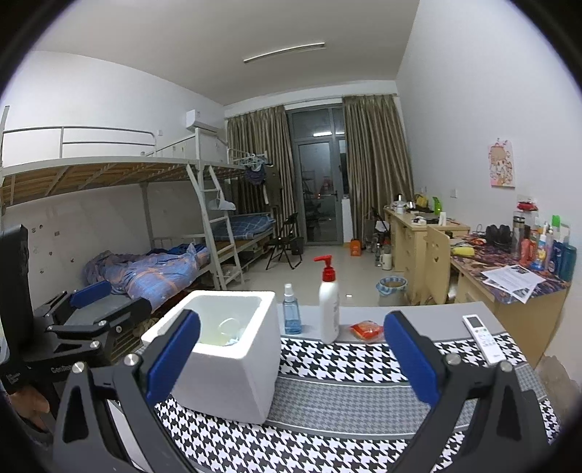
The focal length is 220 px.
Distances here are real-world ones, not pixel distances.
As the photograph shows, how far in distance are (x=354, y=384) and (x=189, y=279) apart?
1.56 metres

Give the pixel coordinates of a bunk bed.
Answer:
(120, 168)

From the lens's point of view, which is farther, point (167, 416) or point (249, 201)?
point (249, 201)

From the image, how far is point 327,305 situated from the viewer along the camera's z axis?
1.452ft

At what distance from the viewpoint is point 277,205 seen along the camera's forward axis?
391.4 centimetres

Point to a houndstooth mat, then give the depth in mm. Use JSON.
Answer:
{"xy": [345, 429], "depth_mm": 246}

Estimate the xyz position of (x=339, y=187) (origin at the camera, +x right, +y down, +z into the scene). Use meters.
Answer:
(0.869, -1.089, 3.872)

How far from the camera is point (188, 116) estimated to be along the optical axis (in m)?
2.87

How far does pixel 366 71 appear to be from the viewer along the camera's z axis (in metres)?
2.74

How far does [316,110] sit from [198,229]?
3.03 m

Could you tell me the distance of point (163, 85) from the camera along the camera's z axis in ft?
7.44

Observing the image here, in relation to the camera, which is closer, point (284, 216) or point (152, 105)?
point (152, 105)

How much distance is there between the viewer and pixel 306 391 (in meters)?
0.34

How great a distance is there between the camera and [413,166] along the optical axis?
3073mm

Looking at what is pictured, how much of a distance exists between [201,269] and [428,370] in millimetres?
2166

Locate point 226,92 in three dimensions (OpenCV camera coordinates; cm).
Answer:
(-120.8, -289.7, 328.9)

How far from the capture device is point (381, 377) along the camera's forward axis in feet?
1.12

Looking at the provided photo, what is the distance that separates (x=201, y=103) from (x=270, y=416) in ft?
14.47

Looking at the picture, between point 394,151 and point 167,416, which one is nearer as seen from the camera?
point 167,416
